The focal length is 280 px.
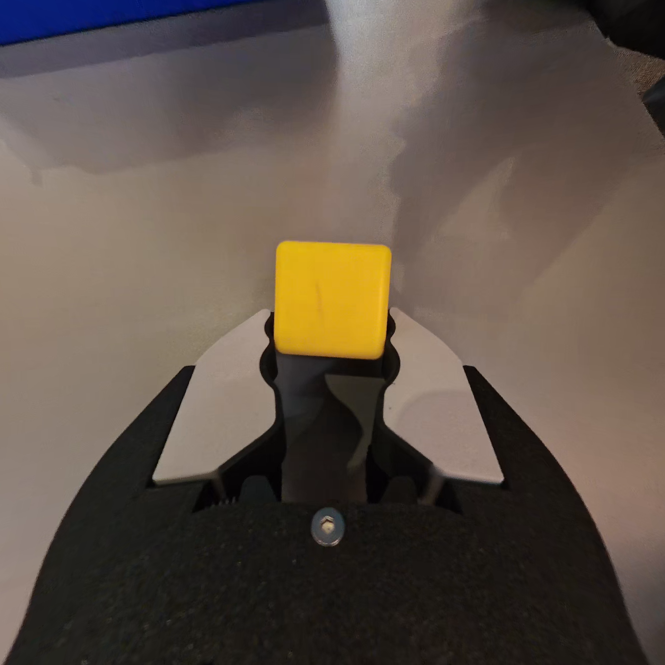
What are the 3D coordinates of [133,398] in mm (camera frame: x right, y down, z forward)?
(-100, 33, 139)

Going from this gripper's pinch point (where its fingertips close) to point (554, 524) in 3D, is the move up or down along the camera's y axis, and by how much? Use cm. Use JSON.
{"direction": "down", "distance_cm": 4.6}

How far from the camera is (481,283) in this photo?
0.148m

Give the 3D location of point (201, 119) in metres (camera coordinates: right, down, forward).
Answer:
(-0.081, -0.132, 0.173)

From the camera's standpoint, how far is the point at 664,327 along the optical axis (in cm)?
14.0

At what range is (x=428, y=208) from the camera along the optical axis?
157 mm

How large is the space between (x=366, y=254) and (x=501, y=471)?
0.250 ft

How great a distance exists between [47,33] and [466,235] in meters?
0.302

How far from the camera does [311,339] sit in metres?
0.103

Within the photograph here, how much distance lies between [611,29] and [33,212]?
0.374 metres

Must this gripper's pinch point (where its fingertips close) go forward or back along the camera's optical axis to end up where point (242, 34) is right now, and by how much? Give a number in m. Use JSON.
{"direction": "forward", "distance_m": 0.042}

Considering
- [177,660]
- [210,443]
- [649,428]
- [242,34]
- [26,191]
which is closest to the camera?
[177,660]

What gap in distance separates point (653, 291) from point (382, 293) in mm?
153

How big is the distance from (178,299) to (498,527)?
0.159m

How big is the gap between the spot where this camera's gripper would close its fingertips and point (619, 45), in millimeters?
256

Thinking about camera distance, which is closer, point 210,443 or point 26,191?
point 210,443

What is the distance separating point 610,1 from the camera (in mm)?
174

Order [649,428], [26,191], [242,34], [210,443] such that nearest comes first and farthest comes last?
1. [210,443]
2. [649,428]
3. [26,191]
4. [242,34]

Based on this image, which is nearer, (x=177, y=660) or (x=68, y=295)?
(x=177, y=660)

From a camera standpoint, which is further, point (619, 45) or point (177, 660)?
point (619, 45)

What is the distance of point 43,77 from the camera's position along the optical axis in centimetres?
18.2

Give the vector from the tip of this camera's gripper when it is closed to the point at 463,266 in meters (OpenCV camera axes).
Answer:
(0.072, -0.026, 0.007)

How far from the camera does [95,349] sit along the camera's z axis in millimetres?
145

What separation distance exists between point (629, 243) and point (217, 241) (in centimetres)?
22.4

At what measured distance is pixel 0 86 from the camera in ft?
0.593

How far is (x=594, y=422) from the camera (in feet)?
0.434

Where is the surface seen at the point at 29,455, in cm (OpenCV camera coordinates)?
(-14.6, 5.9, 13.5)
